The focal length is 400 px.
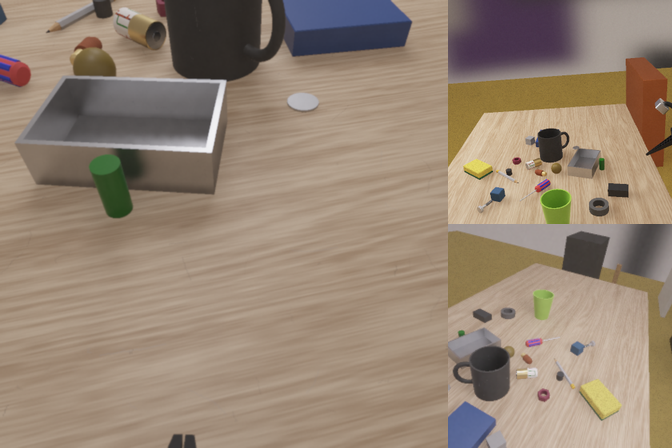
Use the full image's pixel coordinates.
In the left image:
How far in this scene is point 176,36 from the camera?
0.328 meters

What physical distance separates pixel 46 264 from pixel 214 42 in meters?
0.212

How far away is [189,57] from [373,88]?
15.5cm

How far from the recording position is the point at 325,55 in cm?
36.9

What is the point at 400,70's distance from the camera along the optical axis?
34.8 cm

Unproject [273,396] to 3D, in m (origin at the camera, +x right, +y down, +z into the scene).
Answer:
(0.022, 0.075, 0.173)

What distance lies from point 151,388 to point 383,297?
122 millimetres

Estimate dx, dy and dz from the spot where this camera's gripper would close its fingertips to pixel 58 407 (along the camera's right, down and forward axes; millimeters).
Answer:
(-58, 6, 37)

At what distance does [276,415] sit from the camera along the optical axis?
0.168 m

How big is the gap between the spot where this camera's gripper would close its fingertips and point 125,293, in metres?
0.091

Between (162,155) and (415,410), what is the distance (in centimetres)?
17.9

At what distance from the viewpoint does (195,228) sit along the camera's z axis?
23.7 centimetres

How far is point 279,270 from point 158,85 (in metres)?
0.161

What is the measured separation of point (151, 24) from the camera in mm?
367

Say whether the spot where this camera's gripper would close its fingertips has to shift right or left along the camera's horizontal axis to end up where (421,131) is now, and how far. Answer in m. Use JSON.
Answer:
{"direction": "right", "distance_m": 0.158}

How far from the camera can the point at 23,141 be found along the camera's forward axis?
9.49 inches

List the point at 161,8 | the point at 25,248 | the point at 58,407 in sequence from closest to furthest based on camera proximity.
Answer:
the point at 58,407 → the point at 25,248 → the point at 161,8

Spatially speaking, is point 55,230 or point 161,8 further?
point 161,8

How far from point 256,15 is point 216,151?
14.4cm

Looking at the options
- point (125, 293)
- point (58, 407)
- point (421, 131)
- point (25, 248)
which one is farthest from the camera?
point (421, 131)

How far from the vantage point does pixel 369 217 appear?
23.9 centimetres

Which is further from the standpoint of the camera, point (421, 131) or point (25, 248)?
point (421, 131)

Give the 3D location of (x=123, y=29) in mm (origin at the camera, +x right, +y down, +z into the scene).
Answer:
(-98, -188, 387)

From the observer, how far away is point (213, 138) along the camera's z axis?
0.779 feet

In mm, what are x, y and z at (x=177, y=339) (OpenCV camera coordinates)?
(-22, 55, 192)

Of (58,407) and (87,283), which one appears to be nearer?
(58,407)
